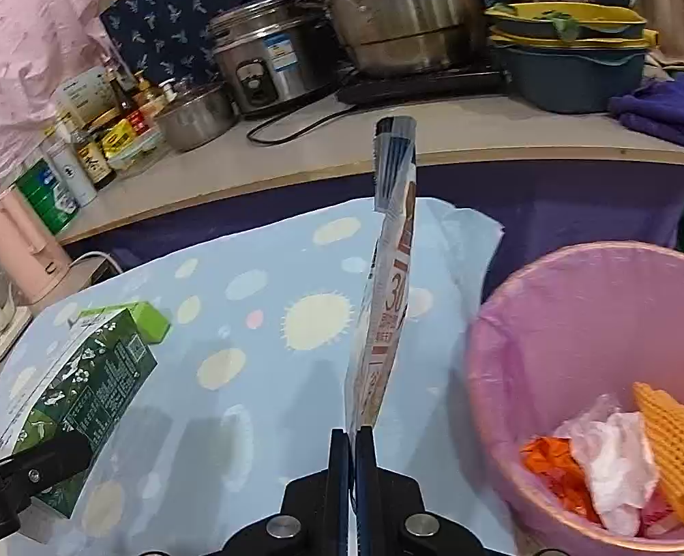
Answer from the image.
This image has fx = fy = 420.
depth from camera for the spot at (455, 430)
Relative to the camera, the spot at (455, 430) sits at a depth of 9.9 inches.
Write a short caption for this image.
Gripper holding a flat packet beside a trash bin
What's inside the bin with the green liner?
The bin's liner is pink, not green, and it holds crumpled orange and white wrappers and other trash.
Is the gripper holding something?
Yes, it is holding a thin, flat packet upright.
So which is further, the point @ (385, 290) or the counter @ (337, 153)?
As for the point @ (385, 290) and the counter @ (337, 153), the farther away is the counter.
